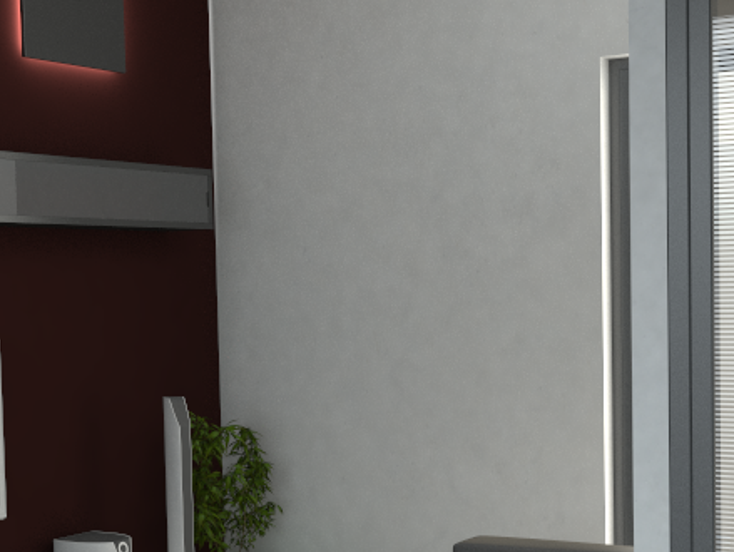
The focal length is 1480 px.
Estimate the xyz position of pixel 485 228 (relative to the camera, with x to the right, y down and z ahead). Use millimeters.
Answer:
(573, -227, 7181)

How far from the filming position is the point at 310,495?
774 cm

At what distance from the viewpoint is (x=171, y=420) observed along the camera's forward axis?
23.1ft

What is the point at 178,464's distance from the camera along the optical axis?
7.03 metres

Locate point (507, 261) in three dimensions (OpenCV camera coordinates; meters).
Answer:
(0.67, -0.07, 7.12)

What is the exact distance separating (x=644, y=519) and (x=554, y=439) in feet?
16.7

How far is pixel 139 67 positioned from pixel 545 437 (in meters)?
2.75

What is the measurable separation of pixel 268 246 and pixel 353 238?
539 mm

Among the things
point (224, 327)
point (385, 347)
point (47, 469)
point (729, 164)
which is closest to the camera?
point (729, 164)

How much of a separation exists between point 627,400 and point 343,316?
1571 mm

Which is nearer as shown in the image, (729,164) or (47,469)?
(729,164)

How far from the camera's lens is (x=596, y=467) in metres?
6.88

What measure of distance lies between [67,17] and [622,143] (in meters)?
2.66

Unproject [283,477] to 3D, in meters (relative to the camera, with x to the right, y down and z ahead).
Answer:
(-0.44, 1.07, 7.84)

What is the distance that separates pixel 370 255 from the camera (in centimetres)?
753

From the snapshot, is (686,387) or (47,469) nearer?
(686,387)

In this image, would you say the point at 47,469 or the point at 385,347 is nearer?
the point at 47,469

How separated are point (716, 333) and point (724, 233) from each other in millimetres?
128

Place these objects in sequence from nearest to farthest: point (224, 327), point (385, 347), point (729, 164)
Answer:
1. point (729, 164)
2. point (385, 347)
3. point (224, 327)

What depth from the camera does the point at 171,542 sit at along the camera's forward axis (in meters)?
7.08

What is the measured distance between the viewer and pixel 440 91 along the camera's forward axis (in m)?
7.31

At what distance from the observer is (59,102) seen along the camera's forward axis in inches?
279

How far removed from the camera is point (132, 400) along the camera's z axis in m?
7.46
